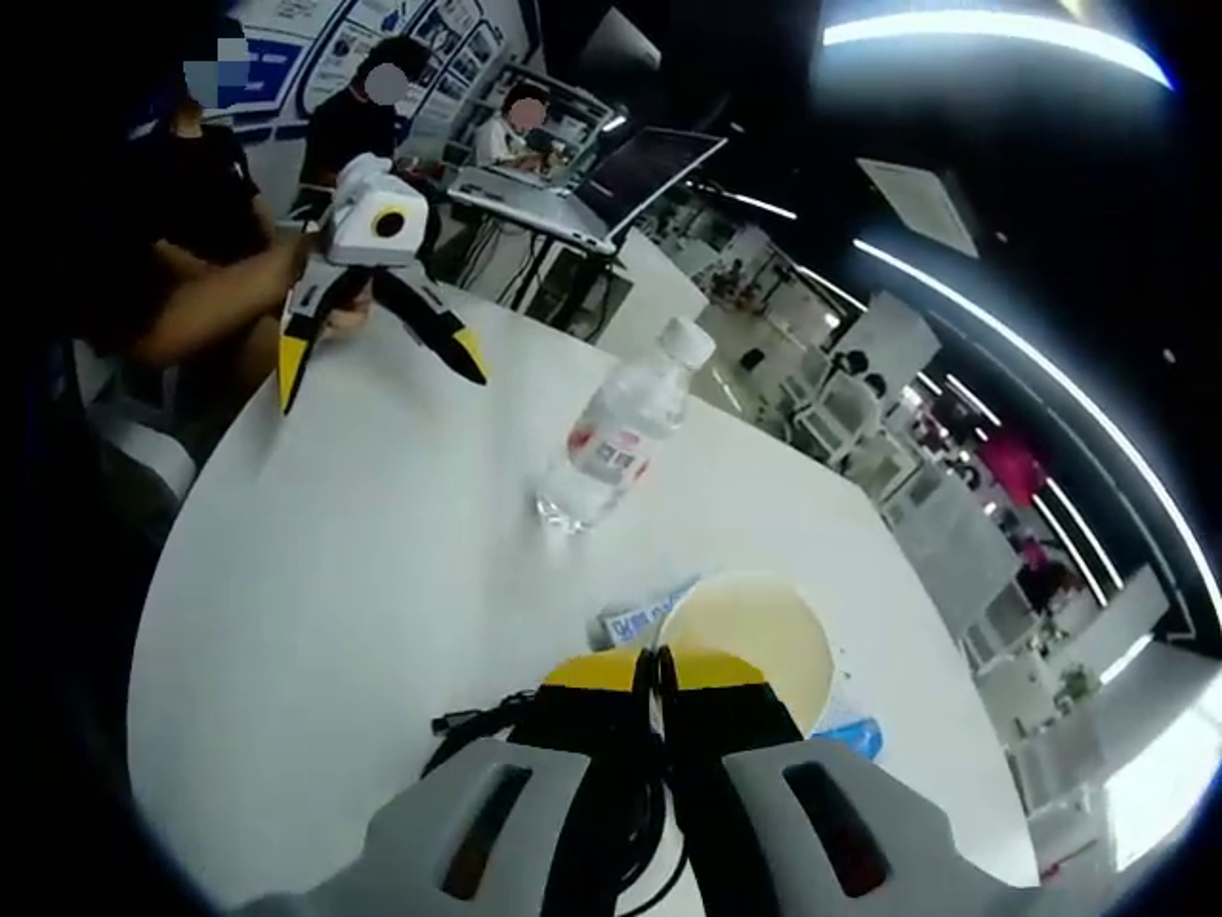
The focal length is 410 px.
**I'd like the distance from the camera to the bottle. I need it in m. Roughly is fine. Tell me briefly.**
Maybe 0.24 m.

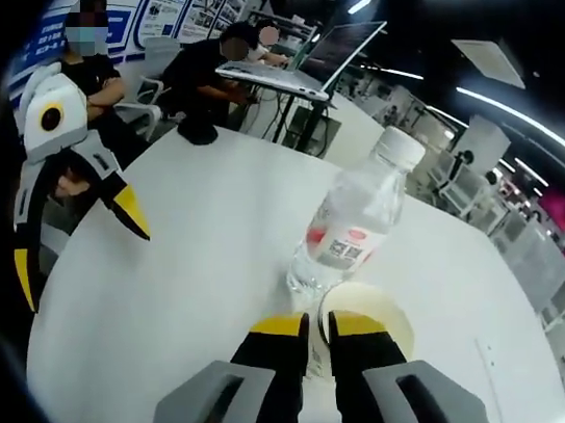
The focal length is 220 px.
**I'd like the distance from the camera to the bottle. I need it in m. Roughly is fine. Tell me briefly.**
Maybe 0.15 m.

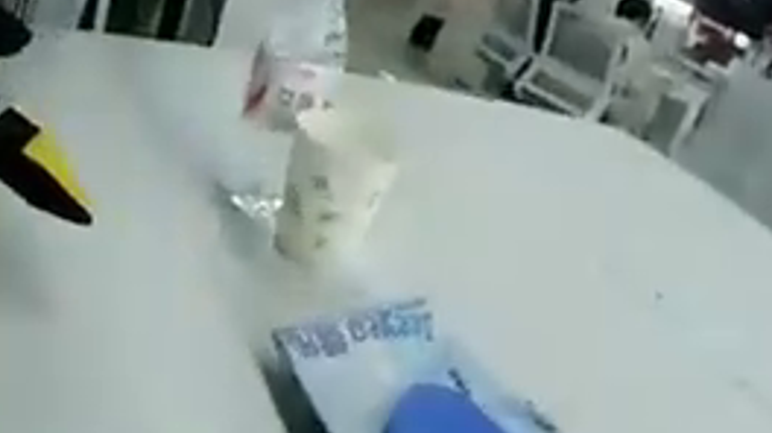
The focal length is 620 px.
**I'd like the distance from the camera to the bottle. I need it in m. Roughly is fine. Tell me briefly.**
Maybe 0.36 m.

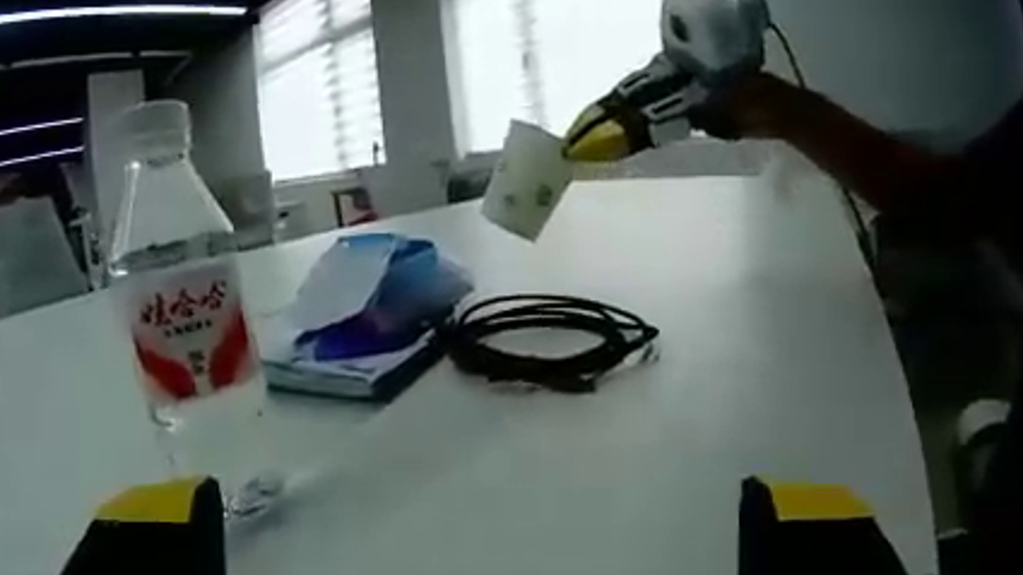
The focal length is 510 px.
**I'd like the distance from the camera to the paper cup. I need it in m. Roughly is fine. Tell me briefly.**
Maybe 0.40 m.

